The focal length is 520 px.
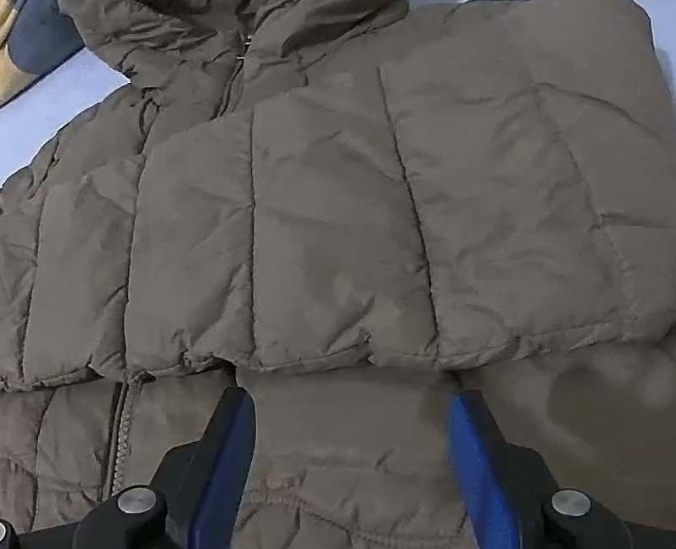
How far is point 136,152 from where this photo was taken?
33.3cm

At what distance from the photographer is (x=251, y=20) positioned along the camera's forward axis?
38.6cm

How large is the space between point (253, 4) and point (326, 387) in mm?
343

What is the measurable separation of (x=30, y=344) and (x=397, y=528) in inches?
7.76

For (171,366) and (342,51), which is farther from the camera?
(342,51)

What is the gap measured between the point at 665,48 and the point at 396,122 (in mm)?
195

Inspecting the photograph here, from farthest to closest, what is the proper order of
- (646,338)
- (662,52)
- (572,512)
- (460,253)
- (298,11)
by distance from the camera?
(298,11) → (662,52) → (460,253) → (646,338) → (572,512)

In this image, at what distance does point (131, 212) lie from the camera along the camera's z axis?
263mm

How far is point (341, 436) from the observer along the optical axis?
18.4 cm

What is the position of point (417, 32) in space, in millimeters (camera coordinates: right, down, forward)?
(49, -148, 293)

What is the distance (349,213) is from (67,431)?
16.9cm

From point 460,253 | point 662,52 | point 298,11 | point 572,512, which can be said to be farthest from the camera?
point 298,11

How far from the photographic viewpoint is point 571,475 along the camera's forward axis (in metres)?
0.150

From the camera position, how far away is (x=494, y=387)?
0.586 feet

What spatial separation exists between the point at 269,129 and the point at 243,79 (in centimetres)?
9.1

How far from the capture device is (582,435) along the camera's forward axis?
156 mm

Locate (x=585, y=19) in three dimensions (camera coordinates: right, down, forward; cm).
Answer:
(11.7, -12.0, 20.4)

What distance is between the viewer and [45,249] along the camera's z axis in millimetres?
266

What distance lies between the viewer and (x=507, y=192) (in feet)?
0.624

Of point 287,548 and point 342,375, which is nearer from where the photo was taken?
point 287,548

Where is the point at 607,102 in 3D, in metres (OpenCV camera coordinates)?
(0.112, -0.071, 0.187)

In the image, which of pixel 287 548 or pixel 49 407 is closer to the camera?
pixel 287 548

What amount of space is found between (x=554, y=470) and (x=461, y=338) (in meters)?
0.057
